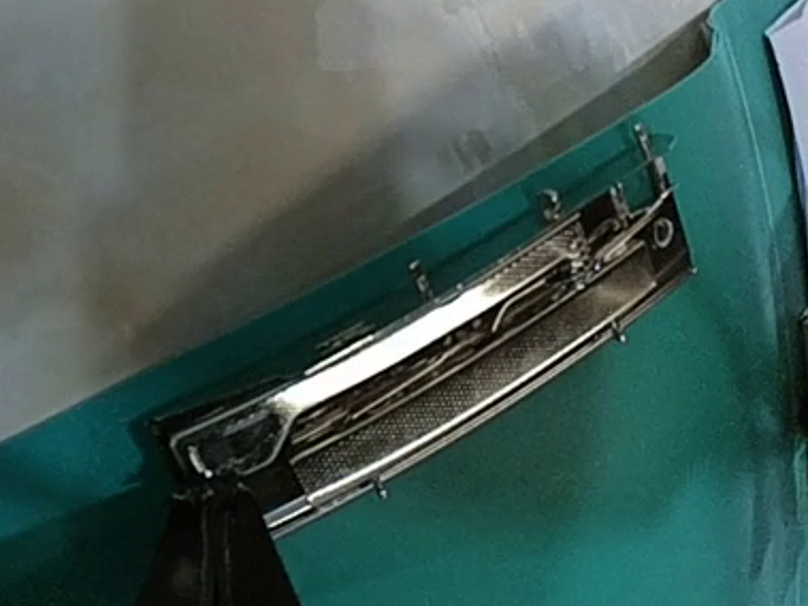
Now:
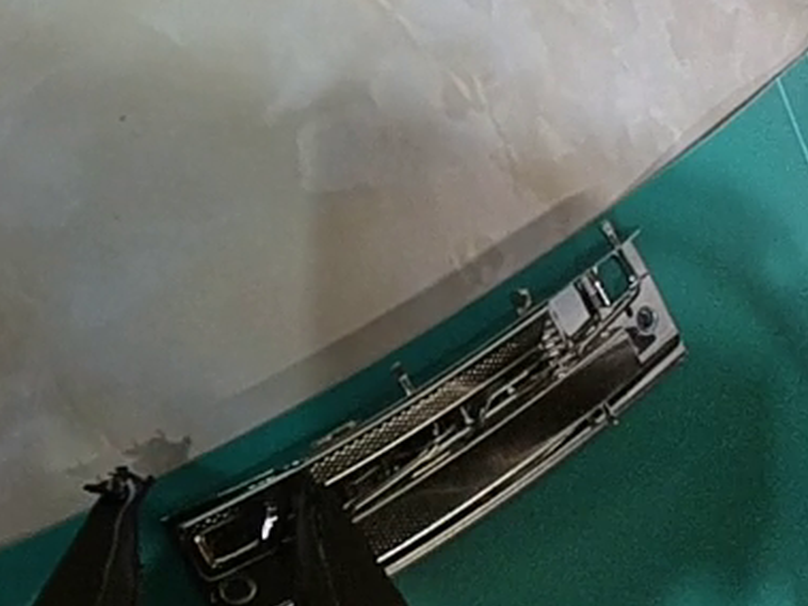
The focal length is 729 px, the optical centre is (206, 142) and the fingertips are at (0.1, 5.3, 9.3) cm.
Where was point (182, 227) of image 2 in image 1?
[204, 97]
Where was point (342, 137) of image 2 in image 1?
[353, 19]
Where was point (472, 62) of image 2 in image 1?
out of view
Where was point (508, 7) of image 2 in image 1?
out of view
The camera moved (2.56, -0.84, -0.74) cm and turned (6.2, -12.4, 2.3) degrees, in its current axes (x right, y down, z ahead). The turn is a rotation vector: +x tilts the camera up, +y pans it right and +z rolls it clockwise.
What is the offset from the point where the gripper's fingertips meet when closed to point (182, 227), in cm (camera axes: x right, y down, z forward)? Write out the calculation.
Match in image 1: (204, 97)
Lens distortion: small
With the camera's turn undone = (204, 97) rotated by (-6.2, 12.4, -2.3) degrees = (364, 173)
Disparity in x = 364 - 182 = 182 px
Pixels from centre = 364 - 206 = 158 px
Depth = (focal length * move right - pixels from centre * move ahead) / disparity = (729 * 2.56 - 158 * (-0.74)) / 182 = (1866.24 - (-116.92)) / 182 = 1983.16 / 182 = 10.9 cm
Right of the camera = (x - centre x) * depth / focal length = (182 - 206) * 10.9 / 729 = -0.4 cm
Down from the camera = (y - centre y) * depth / focal length = (227 - 142) * 10.9 / 729 = 1.3 cm
Offset = (right, down, depth) - fingertips = (-0.4, 1.3, 10.9) - (0.1, 5.3, 9.3) = (-0.5, -4.0, 1.6) cm
Between the fingers? no
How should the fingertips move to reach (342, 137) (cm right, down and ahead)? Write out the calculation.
Match in image 1: (353, 19)
Lens distortion: small
With the camera's turn undone = (353, 19) rotated by (-6.2, 12.4, -2.3) degrees = (520, 84)
Disparity in x = 520 - 342 = 178 px
Pixels from centre = 520 - 206 = 314 px
Depth = (focal length * move right - pixels from centre * move ahead) / disparity = (729 * 2.56 - 314 * (-0.74)) / 178 = (1866.24 - (-232.36)) / 178 = 2098.6 / 178 = 11.8 cm
Right of the camera = (x - centre x) * depth / focal length = (342 - 206) * 11.8 / 729 = 2.2 cm
Down from the camera = (y - centre y) * depth / focal length = (137 - 142) * 11.8 / 729 = -0.1 cm
Offset = (right, down, depth) - fingertips = (2.2, -0.1, 11.8) - (0.1, 5.3, 9.3) = (2.1, -5.4, 2.5) cm
Between the fingers? no
